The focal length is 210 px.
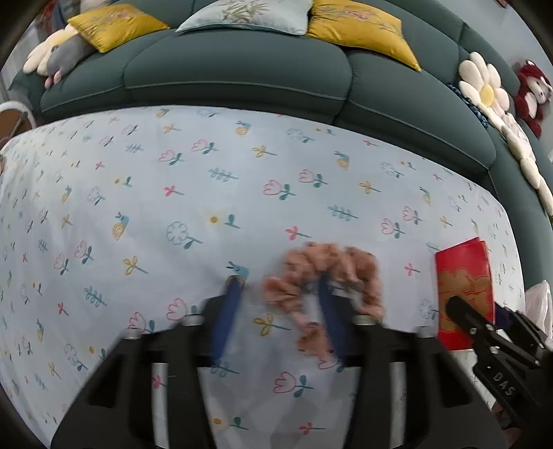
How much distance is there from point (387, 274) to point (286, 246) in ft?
0.261

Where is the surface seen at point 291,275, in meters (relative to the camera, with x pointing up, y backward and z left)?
(-0.030, -0.121, -0.008)

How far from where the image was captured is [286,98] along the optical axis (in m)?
0.506

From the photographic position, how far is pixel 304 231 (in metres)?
0.148

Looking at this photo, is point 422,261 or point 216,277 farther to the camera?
point 422,261

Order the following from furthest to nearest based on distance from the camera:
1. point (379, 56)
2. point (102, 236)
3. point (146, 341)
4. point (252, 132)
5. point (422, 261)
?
point (379, 56) > point (252, 132) > point (422, 261) > point (102, 236) > point (146, 341)

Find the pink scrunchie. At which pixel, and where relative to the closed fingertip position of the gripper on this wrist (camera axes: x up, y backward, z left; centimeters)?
(341, 265), offset (1.0, 0.7, -3.9)

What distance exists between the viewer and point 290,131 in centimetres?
19.3

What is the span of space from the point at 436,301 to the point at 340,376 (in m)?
0.103

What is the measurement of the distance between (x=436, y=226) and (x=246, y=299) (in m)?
0.186

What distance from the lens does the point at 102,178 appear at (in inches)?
5.67

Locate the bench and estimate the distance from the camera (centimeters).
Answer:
(172, 207), 14.2 centimeters

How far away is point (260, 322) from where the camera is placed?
117mm

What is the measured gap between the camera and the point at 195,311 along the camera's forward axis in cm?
11.5

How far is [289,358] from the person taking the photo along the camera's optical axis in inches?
4.29

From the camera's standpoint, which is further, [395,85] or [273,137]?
[395,85]

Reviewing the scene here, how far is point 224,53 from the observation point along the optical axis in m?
0.419

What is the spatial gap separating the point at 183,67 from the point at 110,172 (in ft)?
1.608

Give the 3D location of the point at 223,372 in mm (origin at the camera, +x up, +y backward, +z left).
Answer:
(-87, -100, 32)
